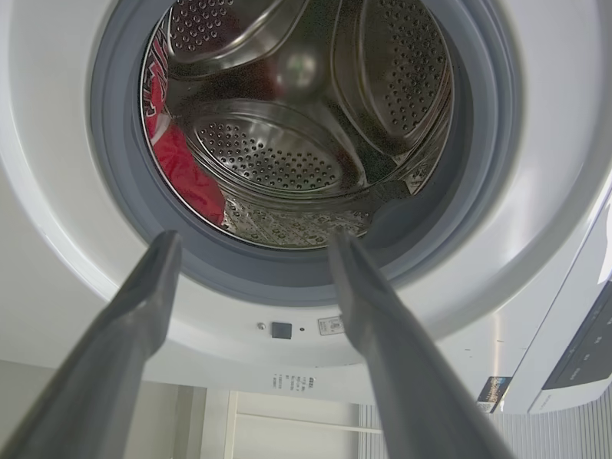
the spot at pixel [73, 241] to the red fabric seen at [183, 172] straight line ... 179 mm.
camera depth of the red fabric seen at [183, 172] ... 504 mm.
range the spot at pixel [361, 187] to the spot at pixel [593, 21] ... 506 mm.
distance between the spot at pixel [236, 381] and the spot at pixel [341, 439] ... 2184 mm.
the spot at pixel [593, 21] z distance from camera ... 262 mm.
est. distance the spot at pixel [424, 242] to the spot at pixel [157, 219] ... 253 mm.
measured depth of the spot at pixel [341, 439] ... 2331 mm.
